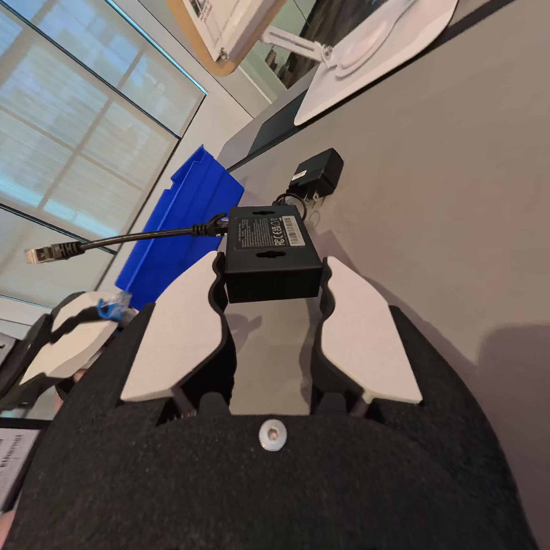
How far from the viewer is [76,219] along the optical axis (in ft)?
7.578

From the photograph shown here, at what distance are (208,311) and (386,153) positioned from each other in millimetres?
221

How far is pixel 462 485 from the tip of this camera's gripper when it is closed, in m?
0.116

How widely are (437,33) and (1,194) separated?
3145mm

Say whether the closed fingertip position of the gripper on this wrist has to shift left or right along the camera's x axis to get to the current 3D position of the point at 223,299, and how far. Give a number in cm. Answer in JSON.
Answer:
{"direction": "left", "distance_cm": 2.3}

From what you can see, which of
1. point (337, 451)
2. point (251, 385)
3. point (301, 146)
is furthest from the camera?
point (301, 146)

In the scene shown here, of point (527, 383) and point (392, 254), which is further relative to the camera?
point (392, 254)

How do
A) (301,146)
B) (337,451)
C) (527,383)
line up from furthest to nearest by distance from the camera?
(301,146)
(527,383)
(337,451)

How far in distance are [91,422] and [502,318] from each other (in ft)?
0.542

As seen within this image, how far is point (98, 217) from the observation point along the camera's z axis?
7.908 feet

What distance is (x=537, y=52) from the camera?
0.152 metres

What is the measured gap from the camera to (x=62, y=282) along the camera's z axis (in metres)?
2.286

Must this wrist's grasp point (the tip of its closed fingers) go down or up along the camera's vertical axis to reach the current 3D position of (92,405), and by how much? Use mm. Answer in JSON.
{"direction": "down", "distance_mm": 42}

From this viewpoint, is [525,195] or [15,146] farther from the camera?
[15,146]

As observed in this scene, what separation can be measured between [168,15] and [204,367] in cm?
379.9

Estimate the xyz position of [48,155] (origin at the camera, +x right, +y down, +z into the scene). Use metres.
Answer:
(-2.126, -1.116, 2.164)

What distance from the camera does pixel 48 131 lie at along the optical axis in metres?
2.152

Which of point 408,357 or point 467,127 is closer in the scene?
point 408,357

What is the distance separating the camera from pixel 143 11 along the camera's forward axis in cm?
245.0

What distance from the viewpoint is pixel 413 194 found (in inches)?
6.93

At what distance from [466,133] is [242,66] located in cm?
373.7

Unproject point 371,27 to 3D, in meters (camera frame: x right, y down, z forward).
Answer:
(0.133, -0.344, 0.320)

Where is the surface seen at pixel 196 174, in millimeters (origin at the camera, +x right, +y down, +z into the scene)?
(-128, -166, 380)

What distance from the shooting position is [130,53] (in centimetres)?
246.1

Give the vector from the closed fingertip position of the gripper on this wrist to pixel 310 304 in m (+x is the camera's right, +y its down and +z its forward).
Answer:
(0.032, 0.037, 0.064)

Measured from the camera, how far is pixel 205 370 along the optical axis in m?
0.065

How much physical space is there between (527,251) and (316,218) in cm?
16.5
